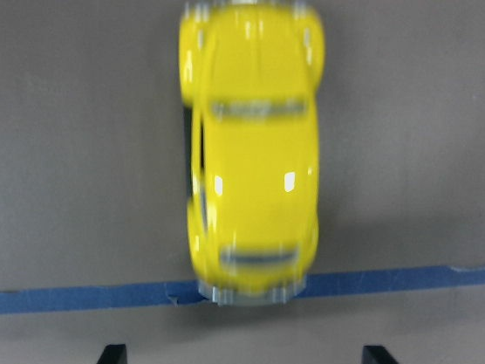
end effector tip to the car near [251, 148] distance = 8.6 centimeters
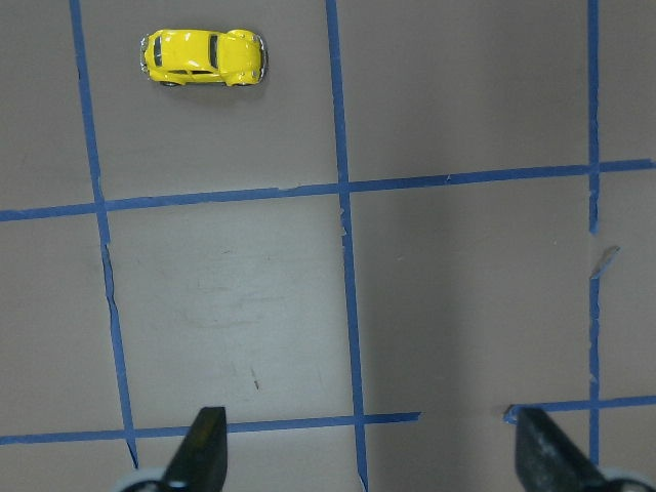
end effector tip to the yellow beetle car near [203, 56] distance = 36.8 centimeters
